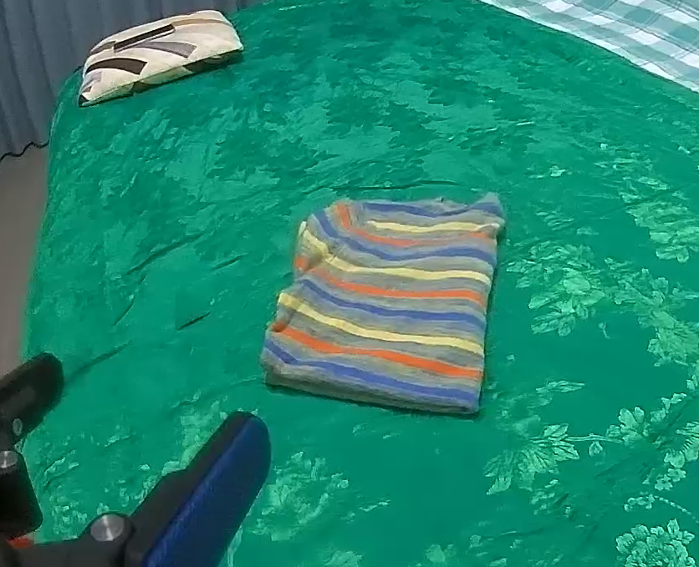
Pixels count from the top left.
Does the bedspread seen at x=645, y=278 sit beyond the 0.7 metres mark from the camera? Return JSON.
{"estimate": false}
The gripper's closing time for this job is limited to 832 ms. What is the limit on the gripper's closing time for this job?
832 ms
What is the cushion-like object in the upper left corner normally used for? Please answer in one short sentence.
It is normally used to support the head or body while resting.
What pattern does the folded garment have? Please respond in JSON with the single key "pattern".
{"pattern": "stripes"}
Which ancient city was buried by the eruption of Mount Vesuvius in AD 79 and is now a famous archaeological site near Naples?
Pompeii
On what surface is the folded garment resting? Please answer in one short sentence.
It is resting on a green fabric cover with a floral design.
